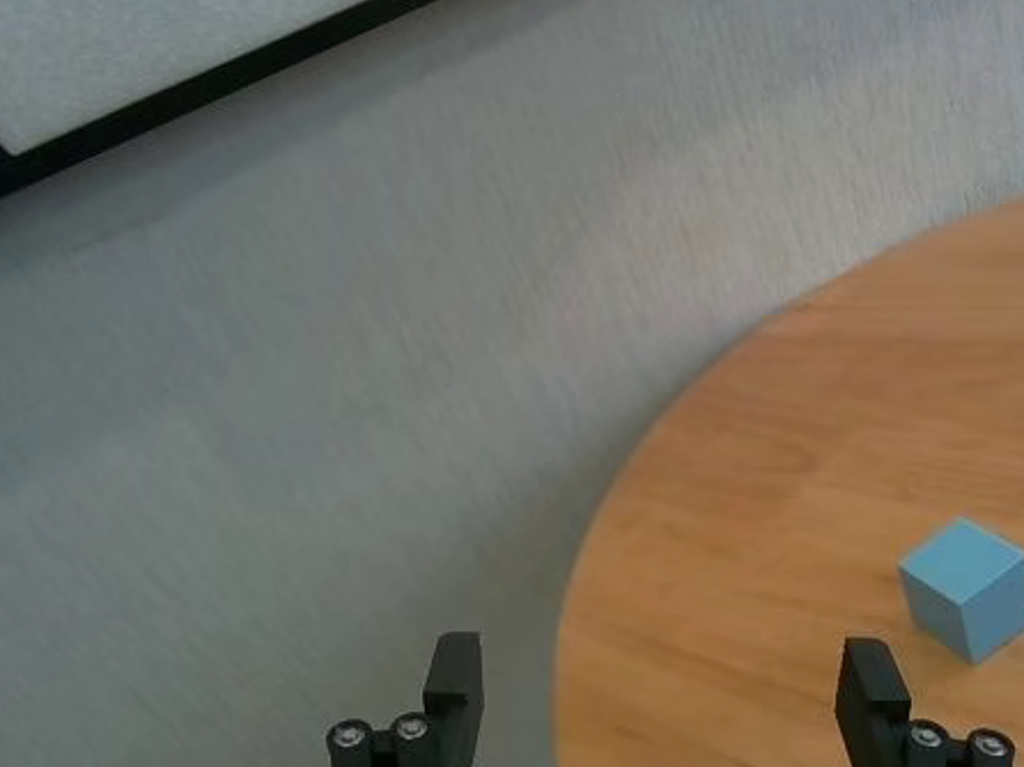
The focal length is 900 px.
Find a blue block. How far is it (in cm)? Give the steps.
Position in the image: (970, 584)
Edges: (932, 536), (1009, 639)
Span in the image = √((1009 - 932)² + (639 - 536)²) = 129 px
True span ≈ 4.2 cm
Depth = focal length · true span / span in the image = 900 · 4.2 / 129 = 29.3 cm
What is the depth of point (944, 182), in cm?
57.2
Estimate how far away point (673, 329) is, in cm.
54.7
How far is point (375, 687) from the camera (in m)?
0.56
